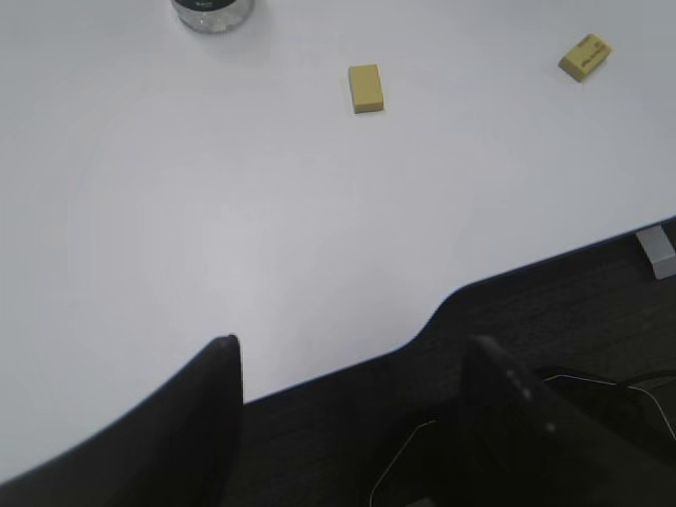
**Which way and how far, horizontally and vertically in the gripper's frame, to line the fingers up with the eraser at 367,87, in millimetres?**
It's 16 mm right and 38 mm up.

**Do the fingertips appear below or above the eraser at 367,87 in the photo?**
The fingertips appear below the eraser at 367,87 in the photo.

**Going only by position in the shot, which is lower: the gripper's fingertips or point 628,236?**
The gripper's fingertips are lower in the shot.

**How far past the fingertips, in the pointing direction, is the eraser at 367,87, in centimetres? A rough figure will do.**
28 cm forward.

